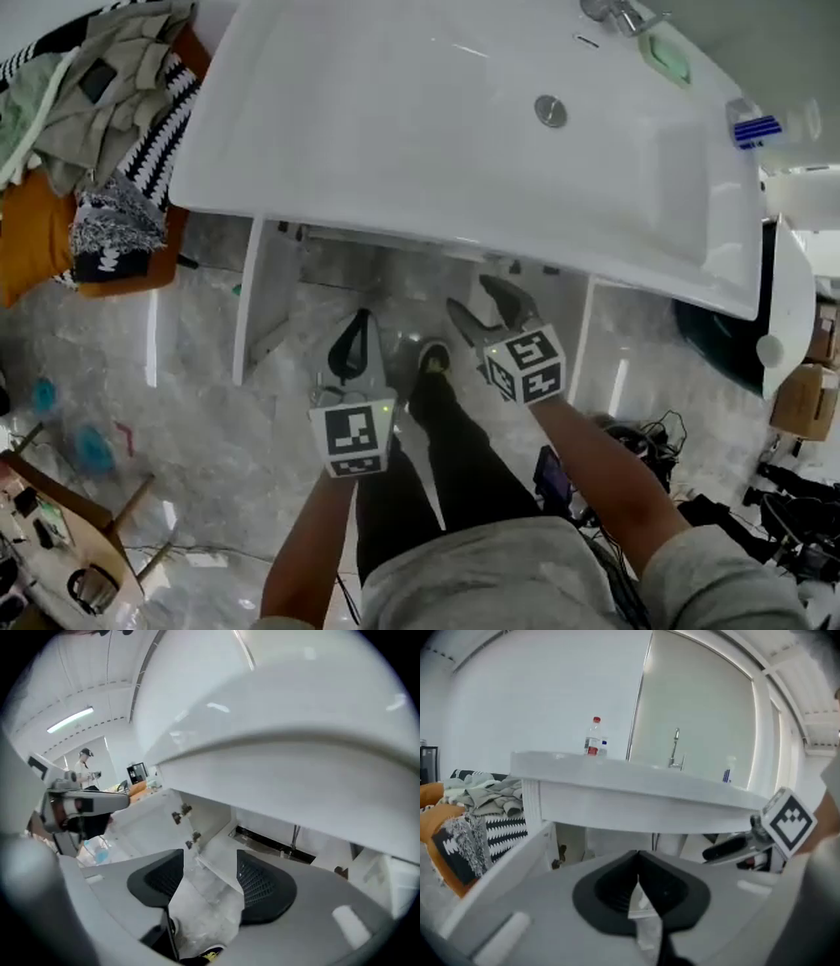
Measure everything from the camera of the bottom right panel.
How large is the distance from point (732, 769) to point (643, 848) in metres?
0.82

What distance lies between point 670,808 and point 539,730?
84.3cm

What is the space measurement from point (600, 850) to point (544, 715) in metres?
0.98

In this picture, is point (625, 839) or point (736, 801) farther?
point (625, 839)

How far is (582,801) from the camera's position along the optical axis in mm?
201

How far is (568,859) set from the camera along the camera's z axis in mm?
353

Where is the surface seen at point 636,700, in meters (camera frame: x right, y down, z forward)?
(0.033, -0.592, 0.544)

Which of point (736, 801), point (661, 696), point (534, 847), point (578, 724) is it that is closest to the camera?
point (534, 847)

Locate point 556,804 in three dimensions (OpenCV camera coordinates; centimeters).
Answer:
(-14.3, 1.3, 19.9)

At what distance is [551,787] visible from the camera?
18.4 cm

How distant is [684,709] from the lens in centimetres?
71.6

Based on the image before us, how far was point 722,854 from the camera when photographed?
0.18 meters

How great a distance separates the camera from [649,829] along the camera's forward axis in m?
0.24

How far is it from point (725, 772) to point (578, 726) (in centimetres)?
96.1

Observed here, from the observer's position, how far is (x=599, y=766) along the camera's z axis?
0.17 meters

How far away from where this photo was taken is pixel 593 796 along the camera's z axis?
0.20 meters

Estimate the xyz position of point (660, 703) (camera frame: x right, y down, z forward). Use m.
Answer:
(0.229, -0.729, 0.700)

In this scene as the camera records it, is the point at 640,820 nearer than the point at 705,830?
Yes

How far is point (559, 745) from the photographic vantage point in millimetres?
570

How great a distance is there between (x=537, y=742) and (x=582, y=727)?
12.37 inches

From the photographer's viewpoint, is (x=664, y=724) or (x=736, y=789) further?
(x=664, y=724)

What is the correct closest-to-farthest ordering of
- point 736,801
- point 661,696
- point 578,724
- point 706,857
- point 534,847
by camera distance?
point 534,847, point 706,857, point 736,801, point 578,724, point 661,696

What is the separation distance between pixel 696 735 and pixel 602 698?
768mm
